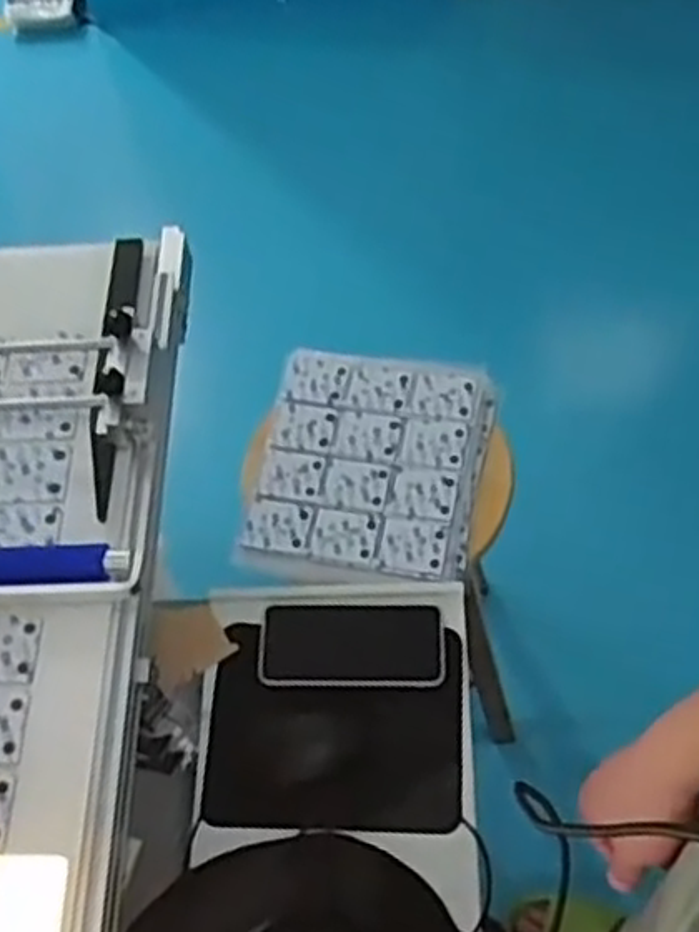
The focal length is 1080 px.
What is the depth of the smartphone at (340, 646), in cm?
96.5
